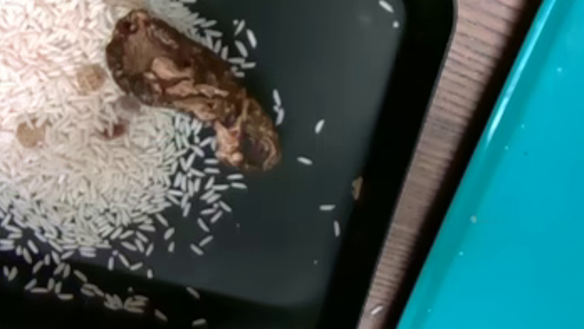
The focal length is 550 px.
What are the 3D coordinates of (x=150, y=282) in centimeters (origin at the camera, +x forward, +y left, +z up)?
(24.5, 6.1, -5.2)

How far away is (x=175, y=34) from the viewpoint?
0.685 feet

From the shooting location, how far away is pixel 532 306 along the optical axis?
0.789 ft

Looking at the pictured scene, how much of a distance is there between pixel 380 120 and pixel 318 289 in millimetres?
81

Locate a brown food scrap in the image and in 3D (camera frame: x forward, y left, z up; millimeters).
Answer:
(195, 83), at (199, 33, 28)

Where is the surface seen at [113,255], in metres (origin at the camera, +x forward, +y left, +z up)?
(0.242, 0.075, -0.039)

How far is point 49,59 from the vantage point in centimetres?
22.0

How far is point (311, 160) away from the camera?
0.229 metres

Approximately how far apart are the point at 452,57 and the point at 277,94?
7.2 centimetres

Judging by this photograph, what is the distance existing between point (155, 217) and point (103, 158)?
0.031 meters

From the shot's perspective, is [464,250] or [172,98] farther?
[464,250]

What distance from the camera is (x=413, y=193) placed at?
0.233 metres

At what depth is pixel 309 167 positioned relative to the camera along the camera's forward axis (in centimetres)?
23.0

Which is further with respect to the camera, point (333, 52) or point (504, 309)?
point (504, 309)

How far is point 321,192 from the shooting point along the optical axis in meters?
0.232

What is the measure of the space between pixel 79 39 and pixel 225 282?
11.3cm

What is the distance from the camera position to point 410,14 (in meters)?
0.211
